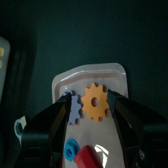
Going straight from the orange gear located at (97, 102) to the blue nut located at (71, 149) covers 0.089 metres.
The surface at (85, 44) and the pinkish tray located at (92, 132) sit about 0.131 metres from each other.
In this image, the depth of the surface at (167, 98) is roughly 0.153 metres.
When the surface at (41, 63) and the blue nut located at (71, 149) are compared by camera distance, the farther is the surface at (41, 63).
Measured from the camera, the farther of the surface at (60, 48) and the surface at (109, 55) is the surface at (60, 48).
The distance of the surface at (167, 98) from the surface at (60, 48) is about 0.207 metres.
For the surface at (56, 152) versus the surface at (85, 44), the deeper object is the surface at (85, 44).
